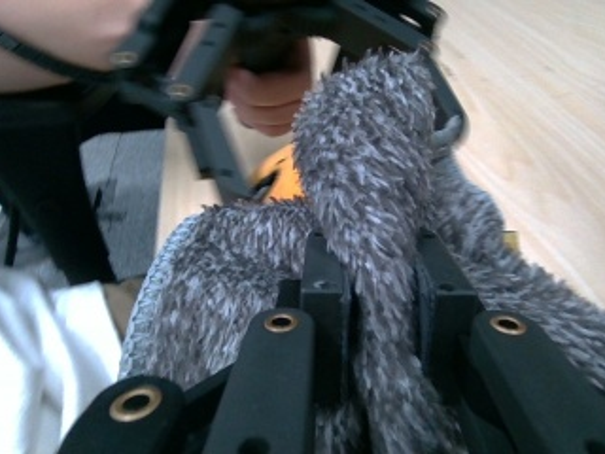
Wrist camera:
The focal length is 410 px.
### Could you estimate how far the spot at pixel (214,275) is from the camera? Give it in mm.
89

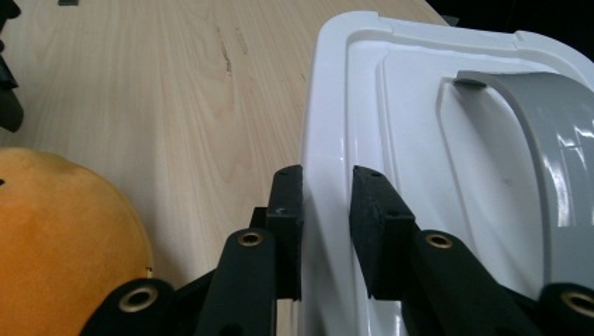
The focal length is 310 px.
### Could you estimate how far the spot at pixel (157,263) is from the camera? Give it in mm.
221

